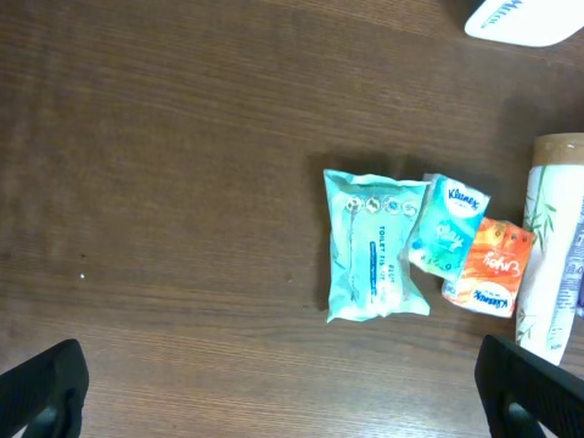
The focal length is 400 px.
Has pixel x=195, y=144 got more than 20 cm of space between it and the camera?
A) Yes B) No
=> A)
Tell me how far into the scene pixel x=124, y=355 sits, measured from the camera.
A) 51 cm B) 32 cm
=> B)
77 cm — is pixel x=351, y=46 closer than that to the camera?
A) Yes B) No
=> A)
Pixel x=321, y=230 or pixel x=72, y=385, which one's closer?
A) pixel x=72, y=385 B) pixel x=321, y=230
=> A)
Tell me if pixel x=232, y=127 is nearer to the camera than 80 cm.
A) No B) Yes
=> B)
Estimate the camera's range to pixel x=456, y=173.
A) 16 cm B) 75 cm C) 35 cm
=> C)
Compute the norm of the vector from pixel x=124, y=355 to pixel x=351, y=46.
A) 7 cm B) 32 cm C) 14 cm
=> B)
